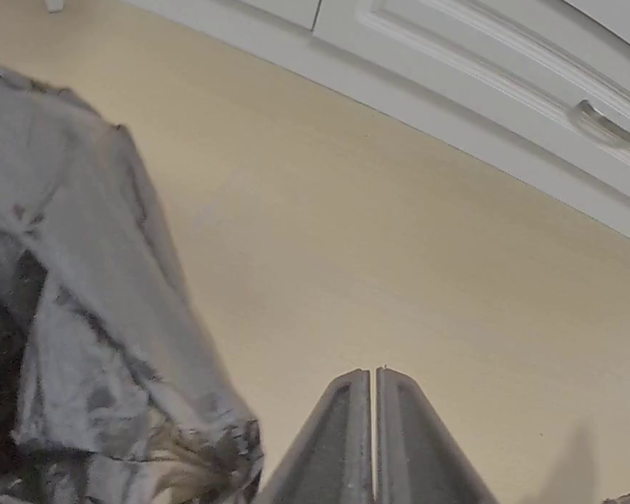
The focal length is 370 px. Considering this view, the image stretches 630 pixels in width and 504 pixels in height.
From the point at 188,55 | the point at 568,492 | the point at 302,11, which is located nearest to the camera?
the point at 568,492

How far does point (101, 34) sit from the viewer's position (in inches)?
18.39

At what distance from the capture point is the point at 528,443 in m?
0.344

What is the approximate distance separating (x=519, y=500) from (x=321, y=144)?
462 mm

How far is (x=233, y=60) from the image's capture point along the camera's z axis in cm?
49.8

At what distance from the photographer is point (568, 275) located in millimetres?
454

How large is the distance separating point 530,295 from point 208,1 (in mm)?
598

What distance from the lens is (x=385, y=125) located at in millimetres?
505

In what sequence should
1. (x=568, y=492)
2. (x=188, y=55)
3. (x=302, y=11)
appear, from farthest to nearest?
1. (x=188, y=55)
2. (x=302, y=11)
3. (x=568, y=492)

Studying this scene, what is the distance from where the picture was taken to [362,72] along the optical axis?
0.466m

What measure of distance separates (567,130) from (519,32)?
5.97 inches

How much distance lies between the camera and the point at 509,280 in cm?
43.0

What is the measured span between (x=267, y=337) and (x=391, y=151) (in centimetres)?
29.3

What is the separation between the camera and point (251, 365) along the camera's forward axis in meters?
0.335

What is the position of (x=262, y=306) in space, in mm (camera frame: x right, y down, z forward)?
(-50, 52, 360)

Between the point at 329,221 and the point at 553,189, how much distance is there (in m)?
0.367

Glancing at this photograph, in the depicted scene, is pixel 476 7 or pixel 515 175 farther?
pixel 515 175

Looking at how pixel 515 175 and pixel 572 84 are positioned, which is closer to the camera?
pixel 572 84

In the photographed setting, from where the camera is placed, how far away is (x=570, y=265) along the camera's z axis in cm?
46.3

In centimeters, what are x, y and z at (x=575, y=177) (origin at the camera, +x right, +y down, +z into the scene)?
(38.4, -9.9, 46.1)

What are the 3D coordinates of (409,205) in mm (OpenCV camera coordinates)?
(117, -57, 451)

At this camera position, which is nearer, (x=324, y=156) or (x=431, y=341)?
(x=431, y=341)

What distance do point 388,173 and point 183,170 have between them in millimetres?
251
